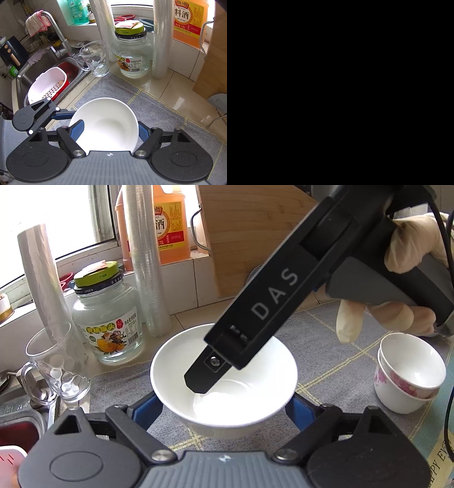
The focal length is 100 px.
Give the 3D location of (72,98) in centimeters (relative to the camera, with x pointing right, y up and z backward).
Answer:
(-11.5, -0.3, -31.2)

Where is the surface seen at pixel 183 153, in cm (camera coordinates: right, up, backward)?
(4.6, -3.5, -4.7)

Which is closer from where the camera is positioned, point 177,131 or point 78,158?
point 78,158

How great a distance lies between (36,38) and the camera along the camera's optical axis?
76.7 centimetres

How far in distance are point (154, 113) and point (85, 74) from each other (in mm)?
250

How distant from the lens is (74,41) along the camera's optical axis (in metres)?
0.569

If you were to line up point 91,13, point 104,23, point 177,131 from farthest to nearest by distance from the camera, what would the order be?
point 91,13 → point 104,23 → point 177,131

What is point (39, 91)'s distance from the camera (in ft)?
1.400

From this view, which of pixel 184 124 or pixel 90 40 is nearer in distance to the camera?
pixel 184 124

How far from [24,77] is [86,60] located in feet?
2.161

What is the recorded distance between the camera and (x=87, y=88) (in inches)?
12.62

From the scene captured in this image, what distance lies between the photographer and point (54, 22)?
1.036ft

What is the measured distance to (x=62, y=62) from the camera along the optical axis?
0.465 meters

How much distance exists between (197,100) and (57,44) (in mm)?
779

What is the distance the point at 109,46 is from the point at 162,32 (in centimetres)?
17.2

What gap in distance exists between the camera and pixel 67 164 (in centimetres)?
4.6

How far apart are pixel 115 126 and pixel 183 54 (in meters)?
0.262

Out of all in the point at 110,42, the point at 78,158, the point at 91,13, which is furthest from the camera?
the point at 91,13

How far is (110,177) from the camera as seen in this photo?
0.126 ft

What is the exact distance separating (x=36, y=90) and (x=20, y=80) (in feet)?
1.142

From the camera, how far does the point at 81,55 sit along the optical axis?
0.862 feet

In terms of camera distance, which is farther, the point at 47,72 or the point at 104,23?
the point at 47,72

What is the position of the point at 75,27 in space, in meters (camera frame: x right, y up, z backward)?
(-0.188, 0.382, -0.468)
